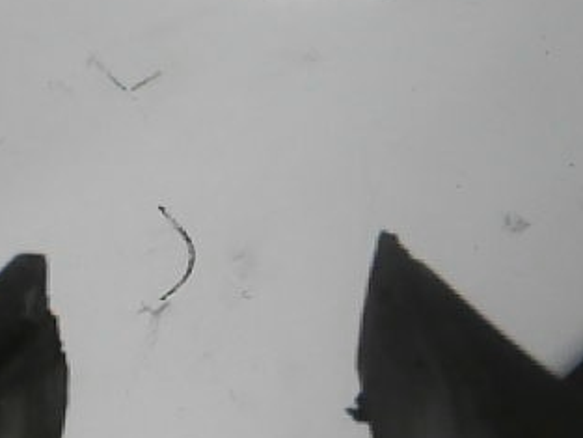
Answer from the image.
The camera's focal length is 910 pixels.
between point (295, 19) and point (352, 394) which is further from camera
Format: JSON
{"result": "point (295, 19)"}
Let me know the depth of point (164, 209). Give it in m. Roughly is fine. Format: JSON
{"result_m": 0.39}
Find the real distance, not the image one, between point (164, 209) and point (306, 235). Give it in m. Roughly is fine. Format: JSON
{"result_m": 0.06}
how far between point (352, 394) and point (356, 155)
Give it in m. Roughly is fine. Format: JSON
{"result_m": 0.11}
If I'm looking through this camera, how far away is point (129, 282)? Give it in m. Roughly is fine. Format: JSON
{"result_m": 0.37}
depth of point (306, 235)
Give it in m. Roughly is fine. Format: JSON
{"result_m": 0.39}
